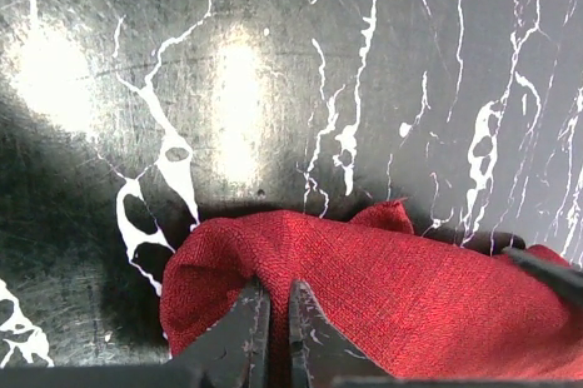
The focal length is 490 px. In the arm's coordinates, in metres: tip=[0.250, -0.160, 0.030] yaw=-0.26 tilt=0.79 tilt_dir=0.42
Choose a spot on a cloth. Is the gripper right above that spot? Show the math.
Cloth: at (435, 309)
Going straight down, the gripper lands at: (243, 262)
Offset right in the picture ≈ 0.057 m
Offset up in the picture ≈ -0.020 m
Picture right, in the arm's axes = (cos(yaw), sin(yaw)) = (cos(-0.26), sin(-0.26)) = (0.966, -0.257)
Picture up, in the arm's axes = (-sin(yaw), cos(yaw)) = (0.257, 0.966)
Move = offset right × picture right + offset up × picture up = 0.057 × (0.966, -0.257) + (-0.020) × (0.257, 0.966) = (0.050, -0.034) m
Target = tip + move = (0.250, -0.160) + (0.050, -0.034) = (0.300, -0.194) m
Distance to move = √(0.050² + (-0.034)²) = 0.060 m
Lined up (within 0.02 m)? 0.060 ≥ 0.02, so no
